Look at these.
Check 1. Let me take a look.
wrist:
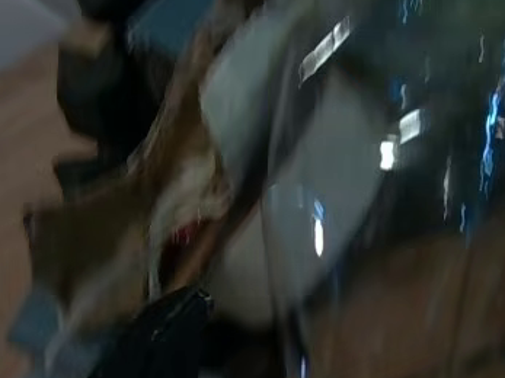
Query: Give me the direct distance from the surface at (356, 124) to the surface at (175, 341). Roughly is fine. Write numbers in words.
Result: six centimetres
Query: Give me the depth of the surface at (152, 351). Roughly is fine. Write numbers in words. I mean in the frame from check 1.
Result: eight centimetres
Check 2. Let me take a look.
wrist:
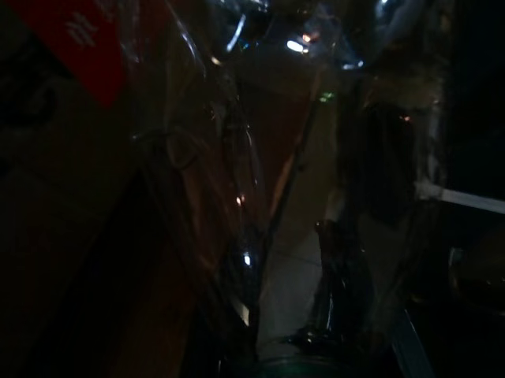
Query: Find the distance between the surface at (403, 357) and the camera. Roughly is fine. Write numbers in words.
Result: seven centimetres
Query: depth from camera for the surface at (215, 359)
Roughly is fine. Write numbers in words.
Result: seven centimetres
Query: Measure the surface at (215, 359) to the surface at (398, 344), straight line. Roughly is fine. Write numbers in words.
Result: four centimetres
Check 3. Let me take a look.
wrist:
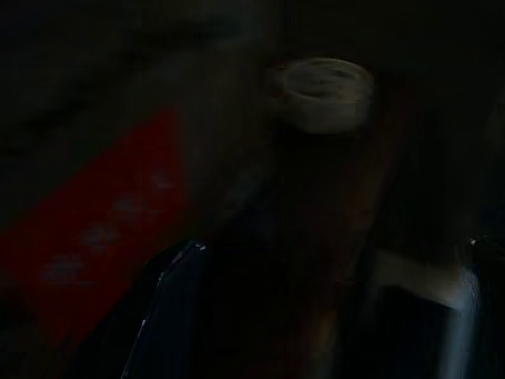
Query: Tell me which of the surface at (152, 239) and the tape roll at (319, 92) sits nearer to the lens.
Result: the surface at (152, 239)
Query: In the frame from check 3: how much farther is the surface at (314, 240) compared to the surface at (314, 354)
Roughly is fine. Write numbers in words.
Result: seven centimetres
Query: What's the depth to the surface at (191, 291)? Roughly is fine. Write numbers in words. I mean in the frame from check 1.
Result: ten centimetres
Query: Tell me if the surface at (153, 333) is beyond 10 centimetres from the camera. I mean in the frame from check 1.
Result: no
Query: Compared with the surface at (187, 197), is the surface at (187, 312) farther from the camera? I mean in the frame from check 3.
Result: no
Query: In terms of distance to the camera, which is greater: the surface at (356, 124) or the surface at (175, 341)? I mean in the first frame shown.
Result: the surface at (356, 124)
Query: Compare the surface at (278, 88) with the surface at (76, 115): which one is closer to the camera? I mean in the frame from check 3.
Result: the surface at (76, 115)
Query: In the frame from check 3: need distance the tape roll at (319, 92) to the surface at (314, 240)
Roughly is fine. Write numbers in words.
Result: eighteen centimetres
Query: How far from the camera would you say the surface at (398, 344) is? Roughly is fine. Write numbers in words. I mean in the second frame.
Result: seven centimetres
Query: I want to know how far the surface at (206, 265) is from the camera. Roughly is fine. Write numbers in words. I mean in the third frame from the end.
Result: fifteen centimetres
